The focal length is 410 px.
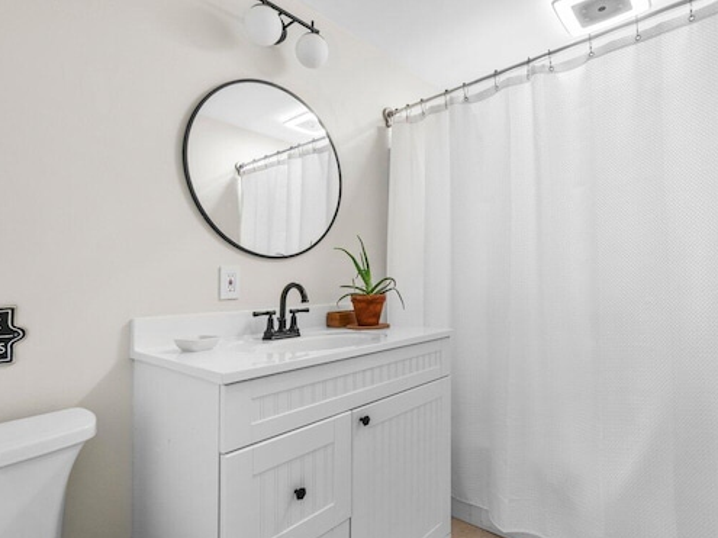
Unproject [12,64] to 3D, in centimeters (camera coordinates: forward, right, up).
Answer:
(115, -91, 54)

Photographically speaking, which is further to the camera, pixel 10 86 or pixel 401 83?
pixel 401 83

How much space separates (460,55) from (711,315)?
1655 millimetres

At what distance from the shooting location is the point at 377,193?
2.18m

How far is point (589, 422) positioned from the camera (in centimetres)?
149

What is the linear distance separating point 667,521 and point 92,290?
1.94 m

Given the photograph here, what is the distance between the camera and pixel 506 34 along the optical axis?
1.89 m

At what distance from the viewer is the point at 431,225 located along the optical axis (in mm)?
2030

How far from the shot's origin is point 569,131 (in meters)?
1.56

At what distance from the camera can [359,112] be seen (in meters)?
2.07

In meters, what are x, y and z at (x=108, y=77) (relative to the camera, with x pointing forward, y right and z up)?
(1.30, -0.76, 0.58)

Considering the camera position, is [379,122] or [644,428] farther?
[379,122]

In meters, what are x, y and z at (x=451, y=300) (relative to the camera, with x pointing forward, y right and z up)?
(1.94, 0.45, -0.15)

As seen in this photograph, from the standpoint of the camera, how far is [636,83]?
1.38m

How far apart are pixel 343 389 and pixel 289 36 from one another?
1473 millimetres

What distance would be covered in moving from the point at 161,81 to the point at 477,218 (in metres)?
1.34

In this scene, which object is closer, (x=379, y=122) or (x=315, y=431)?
(x=315, y=431)

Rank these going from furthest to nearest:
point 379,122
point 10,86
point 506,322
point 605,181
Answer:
1. point 379,122
2. point 506,322
3. point 605,181
4. point 10,86

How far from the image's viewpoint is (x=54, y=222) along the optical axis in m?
1.21

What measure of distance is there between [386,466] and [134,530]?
781mm

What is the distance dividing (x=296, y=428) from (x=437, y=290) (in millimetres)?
1087

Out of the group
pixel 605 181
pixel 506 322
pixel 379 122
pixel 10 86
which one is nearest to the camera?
pixel 10 86

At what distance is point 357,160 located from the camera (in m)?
2.07
